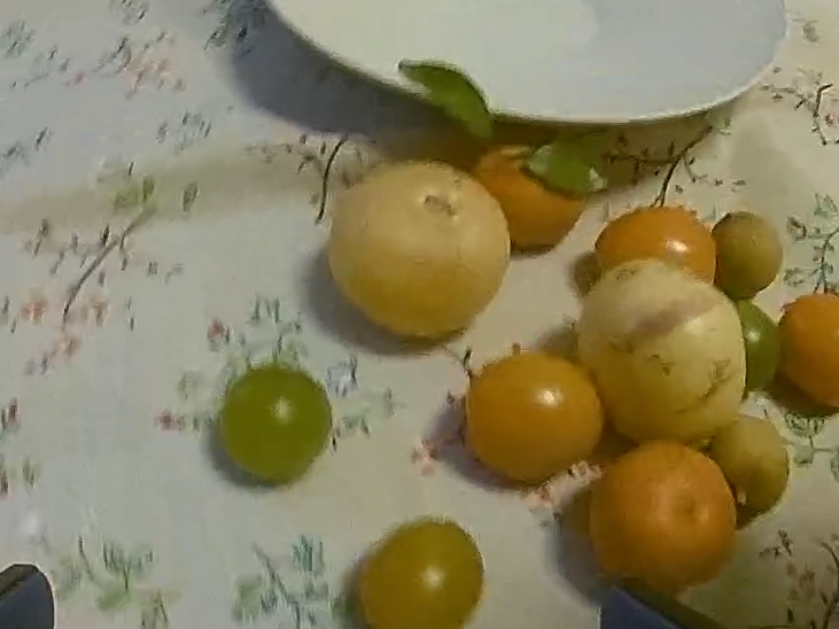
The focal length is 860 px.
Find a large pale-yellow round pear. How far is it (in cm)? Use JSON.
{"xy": [420, 249], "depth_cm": 23.2}
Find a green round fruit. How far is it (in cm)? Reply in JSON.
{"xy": [274, 421], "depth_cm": 22.3}
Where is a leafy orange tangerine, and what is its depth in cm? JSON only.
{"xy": [533, 195], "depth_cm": 25.5}
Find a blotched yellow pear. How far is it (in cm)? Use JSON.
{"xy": [661, 350], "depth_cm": 20.2}
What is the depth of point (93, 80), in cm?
32.3
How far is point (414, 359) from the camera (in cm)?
25.5
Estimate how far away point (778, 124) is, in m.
0.29
